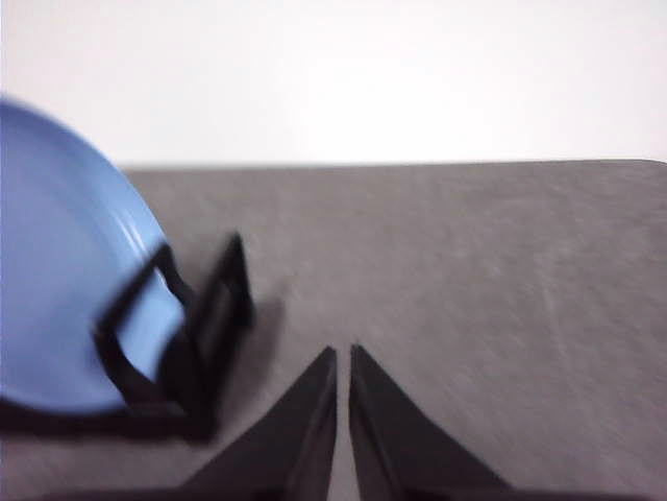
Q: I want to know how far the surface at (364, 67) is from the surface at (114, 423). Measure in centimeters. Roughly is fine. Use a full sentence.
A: In the real scene, the surface at (364, 67) and the surface at (114, 423) are separated by 53 cm, point to point.
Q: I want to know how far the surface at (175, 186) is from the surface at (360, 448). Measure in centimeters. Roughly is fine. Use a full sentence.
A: In the real scene, the surface at (175, 186) and the surface at (360, 448) are separated by 64 cm, point to point.
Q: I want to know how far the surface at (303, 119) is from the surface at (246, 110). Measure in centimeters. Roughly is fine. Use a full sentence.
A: In the real scene, the surface at (303, 119) and the surface at (246, 110) are separated by 8 cm, point to point.
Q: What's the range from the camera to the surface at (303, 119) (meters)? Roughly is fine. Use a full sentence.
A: The z-distance from the camera to the surface at (303, 119) is 0.68 m.
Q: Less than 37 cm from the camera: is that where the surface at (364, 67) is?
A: No
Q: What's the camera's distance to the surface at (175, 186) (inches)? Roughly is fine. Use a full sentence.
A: Seen from the camera, the surface at (175, 186) lies at a depth of 27 in.
